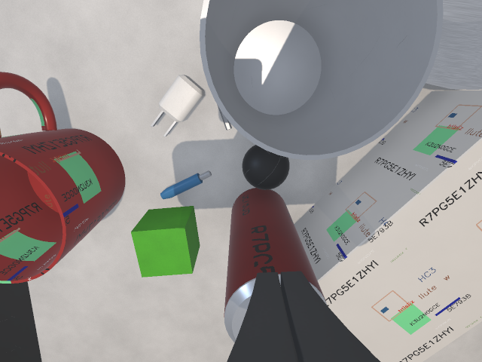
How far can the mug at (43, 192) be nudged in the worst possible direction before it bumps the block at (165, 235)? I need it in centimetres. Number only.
2.6

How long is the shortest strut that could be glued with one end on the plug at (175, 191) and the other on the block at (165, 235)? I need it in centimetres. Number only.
1.1

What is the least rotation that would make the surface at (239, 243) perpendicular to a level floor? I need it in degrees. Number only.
0

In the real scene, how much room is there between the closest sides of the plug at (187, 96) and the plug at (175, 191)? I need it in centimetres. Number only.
4.2

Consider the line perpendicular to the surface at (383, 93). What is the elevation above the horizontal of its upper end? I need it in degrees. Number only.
2

